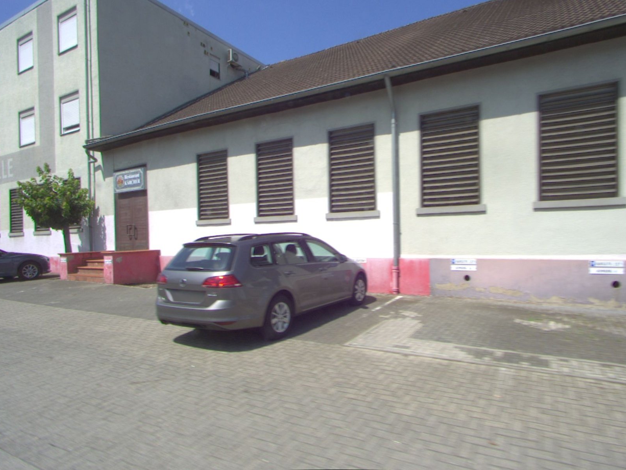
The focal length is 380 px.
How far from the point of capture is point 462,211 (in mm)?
8143

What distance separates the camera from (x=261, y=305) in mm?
5174

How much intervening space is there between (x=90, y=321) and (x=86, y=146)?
1138cm

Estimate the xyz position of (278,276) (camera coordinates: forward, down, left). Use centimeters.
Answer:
(557, 57, 49)

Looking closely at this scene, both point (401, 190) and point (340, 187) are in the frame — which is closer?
point (401, 190)

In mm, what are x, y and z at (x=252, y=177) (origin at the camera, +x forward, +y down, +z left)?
(11404, -1618, 1757)

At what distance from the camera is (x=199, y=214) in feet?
41.3

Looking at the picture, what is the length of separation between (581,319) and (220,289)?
5.88 metres

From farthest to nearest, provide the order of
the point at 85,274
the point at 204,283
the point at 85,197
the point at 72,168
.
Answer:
the point at 72,168 → the point at 85,197 → the point at 85,274 → the point at 204,283

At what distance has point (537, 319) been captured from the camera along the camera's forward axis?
6.30 meters

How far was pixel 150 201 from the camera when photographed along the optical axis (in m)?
13.9

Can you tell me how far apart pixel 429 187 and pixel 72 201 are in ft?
42.9

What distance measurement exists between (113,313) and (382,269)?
19.1 ft

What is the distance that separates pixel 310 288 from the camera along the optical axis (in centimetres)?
615

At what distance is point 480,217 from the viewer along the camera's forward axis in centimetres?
800

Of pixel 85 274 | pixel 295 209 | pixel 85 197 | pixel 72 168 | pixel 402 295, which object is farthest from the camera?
pixel 72 168

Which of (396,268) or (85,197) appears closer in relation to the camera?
(396,268)

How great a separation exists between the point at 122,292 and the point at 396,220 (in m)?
7.66

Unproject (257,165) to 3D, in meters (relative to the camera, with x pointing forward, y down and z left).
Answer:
(11.30, -1.95, 1.59)

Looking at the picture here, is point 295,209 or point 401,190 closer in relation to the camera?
point 401,190

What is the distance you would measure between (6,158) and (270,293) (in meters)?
21.0

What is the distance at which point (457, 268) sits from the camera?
8196 millimetres

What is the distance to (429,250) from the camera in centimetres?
860
